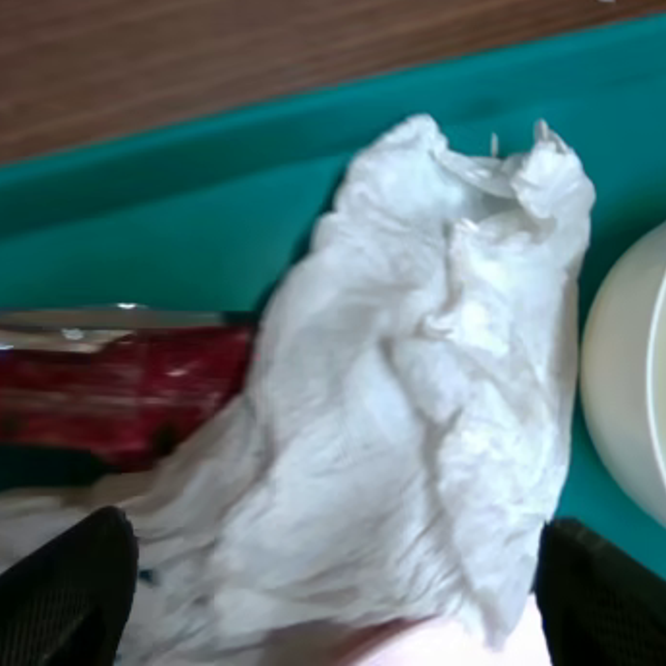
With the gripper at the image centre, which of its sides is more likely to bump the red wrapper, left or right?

left

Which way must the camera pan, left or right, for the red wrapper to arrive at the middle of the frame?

left

